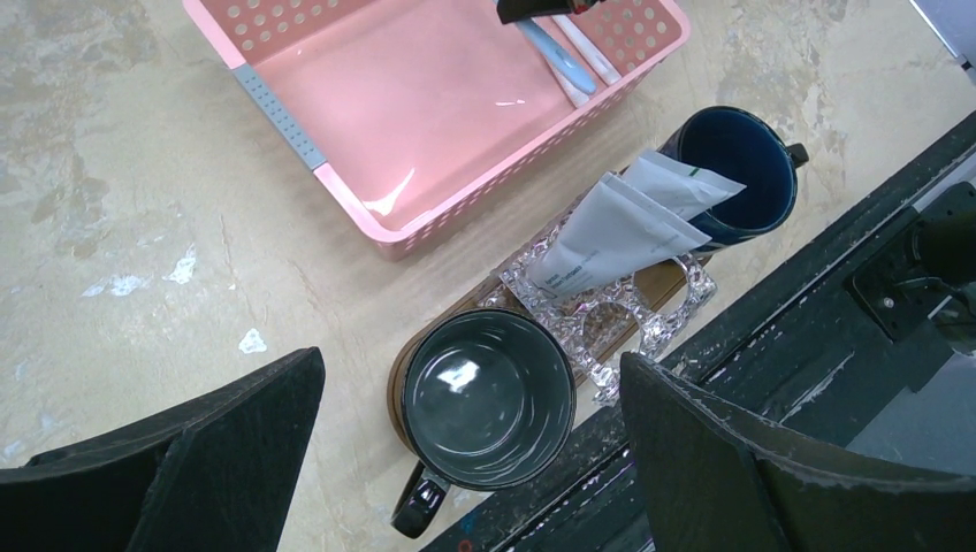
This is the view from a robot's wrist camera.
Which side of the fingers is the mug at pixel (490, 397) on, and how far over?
Right by 5 mm.
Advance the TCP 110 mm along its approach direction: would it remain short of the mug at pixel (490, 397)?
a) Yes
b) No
b
